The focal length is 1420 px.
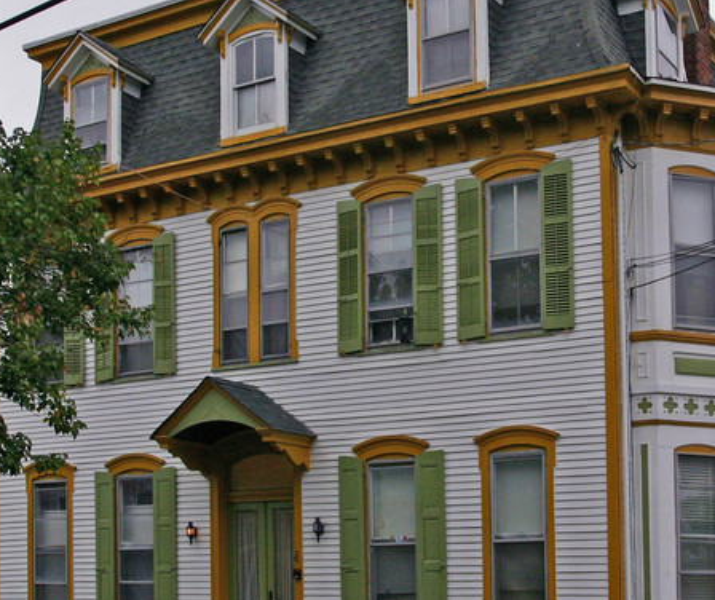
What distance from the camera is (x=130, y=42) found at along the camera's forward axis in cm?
2437

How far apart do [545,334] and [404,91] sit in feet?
13.8

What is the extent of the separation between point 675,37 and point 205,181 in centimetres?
728

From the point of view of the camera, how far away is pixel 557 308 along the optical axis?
59.2 feet

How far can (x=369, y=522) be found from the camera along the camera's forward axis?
1954 centimetres

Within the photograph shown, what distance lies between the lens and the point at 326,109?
67.7 feet

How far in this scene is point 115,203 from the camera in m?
22.7

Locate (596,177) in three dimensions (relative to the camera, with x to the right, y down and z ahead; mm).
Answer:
(3031, -1552, 17902)

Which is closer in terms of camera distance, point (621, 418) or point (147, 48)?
point (621, 418)

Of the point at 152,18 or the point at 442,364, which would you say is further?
the point at 152,18

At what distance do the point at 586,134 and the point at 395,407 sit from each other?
453cm

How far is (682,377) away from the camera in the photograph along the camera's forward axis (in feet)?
58.7

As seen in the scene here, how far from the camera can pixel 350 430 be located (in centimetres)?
1981

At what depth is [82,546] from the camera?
22.7 meters

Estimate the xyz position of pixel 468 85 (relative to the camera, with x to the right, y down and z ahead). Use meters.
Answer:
(1.49, -2.88, 19.01)

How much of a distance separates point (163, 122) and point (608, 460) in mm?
9606

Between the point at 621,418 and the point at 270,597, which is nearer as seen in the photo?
the point at 621,418

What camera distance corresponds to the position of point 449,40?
19.5 metres

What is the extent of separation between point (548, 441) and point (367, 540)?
3.13 m

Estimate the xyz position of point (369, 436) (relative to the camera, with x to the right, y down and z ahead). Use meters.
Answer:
(0.17, 1.88, 19.59)

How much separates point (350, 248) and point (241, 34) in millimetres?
4054
